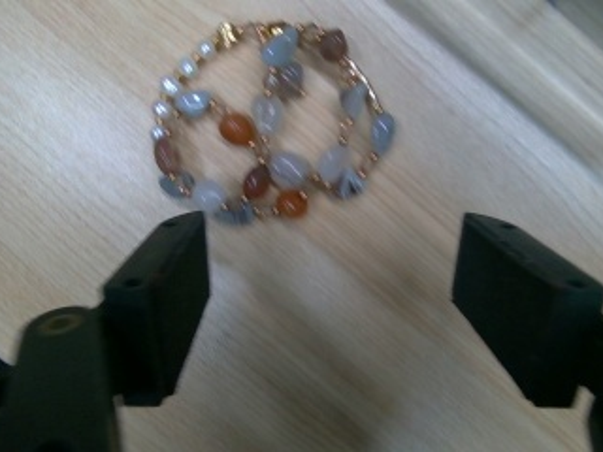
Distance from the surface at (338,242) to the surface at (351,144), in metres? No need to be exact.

About 0.03 metres.

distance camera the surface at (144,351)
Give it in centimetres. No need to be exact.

About 7 centimetres.

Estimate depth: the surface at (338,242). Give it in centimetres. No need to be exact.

About 12 centimetres.

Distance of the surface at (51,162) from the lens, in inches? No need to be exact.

About 5 inches.

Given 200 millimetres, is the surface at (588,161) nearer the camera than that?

Yes.

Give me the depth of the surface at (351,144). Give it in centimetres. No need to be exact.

About 11 centimetres.

